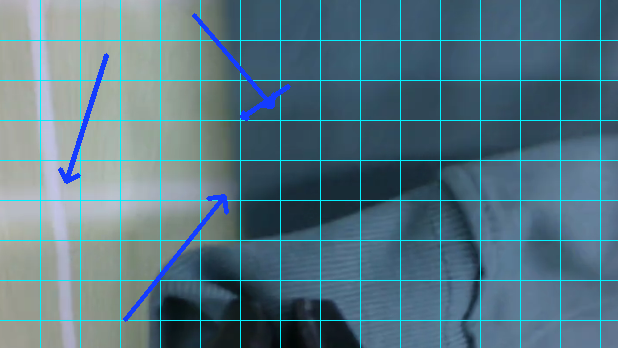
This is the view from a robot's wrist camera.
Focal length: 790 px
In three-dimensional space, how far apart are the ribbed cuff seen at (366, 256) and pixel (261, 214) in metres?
0.024 m
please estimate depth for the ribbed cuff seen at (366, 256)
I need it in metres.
0.135 m
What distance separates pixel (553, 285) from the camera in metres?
0.149 m
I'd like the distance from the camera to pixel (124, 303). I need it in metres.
0.156 m
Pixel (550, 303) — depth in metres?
0.150 m
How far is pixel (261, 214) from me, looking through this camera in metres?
0.148 m
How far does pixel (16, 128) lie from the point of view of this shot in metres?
0.147 m
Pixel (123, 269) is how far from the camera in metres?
0.154 m
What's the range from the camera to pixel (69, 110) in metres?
0.146 m
